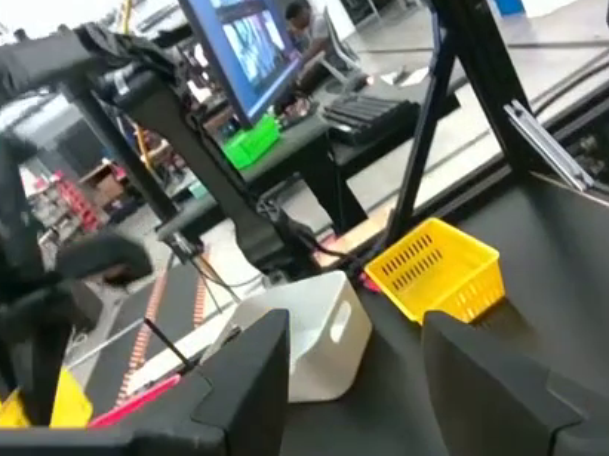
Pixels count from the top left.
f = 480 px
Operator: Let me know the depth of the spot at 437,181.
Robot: Depth: 78.3 centimeters.
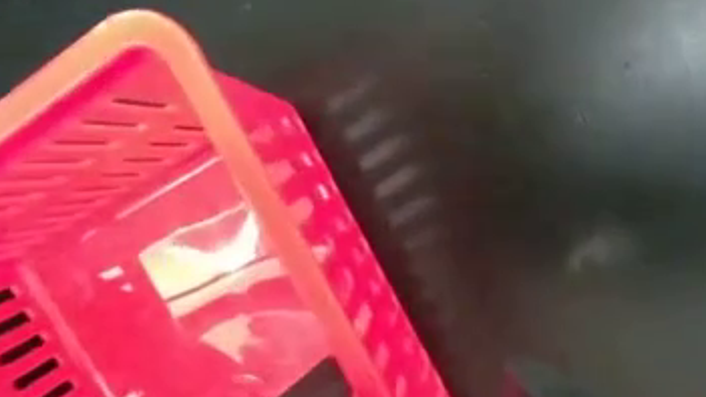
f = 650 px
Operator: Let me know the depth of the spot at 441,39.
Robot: Depth: 13.6 centimeters.
